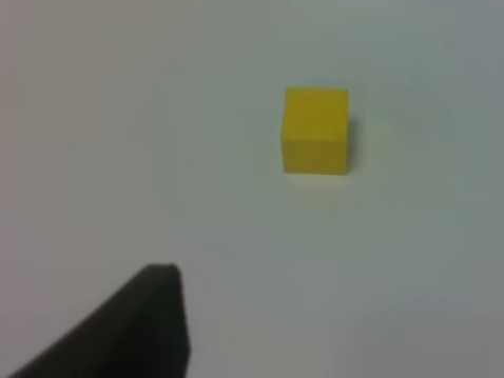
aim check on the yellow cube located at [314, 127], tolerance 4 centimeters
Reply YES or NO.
NO
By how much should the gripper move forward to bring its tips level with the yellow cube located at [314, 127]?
25.4 centimeters
